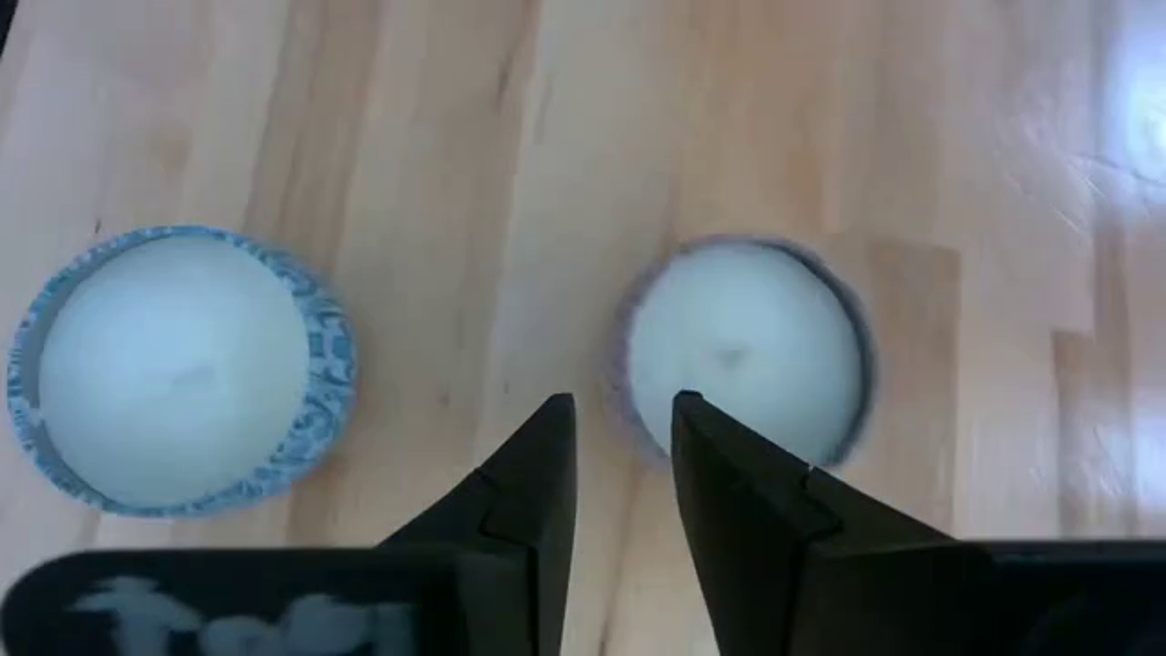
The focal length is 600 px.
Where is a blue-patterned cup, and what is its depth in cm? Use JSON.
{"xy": [325, 407], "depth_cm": 12.6}
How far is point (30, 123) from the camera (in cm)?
15.5
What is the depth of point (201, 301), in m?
0.124
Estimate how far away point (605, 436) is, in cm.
15.9
